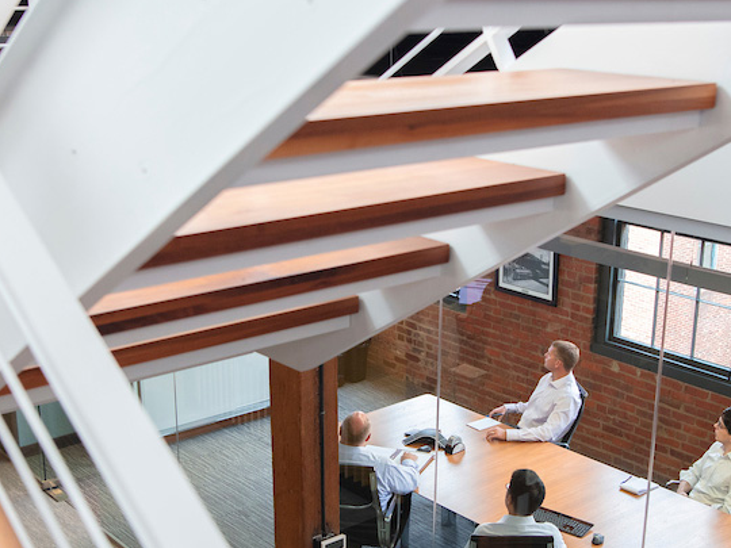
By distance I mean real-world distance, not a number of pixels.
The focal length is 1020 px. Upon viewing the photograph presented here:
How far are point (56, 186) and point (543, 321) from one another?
2959mm

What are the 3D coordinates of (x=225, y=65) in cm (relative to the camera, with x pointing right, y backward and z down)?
(-13, -96, -19)

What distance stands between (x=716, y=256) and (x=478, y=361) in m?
1.16

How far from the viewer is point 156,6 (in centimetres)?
103

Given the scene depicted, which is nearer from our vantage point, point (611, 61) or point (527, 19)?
point (527, 19)

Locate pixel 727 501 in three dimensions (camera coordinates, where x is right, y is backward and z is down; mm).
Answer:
(1245, -3435, 781)

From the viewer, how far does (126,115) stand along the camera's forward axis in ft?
3.56

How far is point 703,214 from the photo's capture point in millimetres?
3334

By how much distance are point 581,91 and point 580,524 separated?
2804mm

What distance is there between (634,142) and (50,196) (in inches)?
38.7

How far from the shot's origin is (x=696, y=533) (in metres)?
3.51

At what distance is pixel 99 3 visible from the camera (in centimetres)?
109

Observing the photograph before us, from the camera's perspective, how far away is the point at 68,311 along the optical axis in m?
0.94

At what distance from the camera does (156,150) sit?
1056 millimetres

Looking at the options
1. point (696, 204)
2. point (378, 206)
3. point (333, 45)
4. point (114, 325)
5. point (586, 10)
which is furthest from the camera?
point (696, 204)

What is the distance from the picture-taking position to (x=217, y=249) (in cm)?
148

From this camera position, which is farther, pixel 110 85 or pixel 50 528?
pixel 110 85

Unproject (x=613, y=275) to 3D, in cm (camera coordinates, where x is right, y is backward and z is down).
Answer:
(92, -374, 1)

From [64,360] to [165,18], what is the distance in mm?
358

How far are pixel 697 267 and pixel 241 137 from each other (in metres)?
2.78

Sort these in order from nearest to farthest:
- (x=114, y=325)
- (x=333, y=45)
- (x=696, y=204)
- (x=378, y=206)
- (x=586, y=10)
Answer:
(x=333, y=45) < (x=586, y=10) < (x=378, y=206) < (x=114, y=325) < (x=696, y=204)

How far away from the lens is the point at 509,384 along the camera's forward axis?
4117 mm

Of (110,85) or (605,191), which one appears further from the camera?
(605,191)
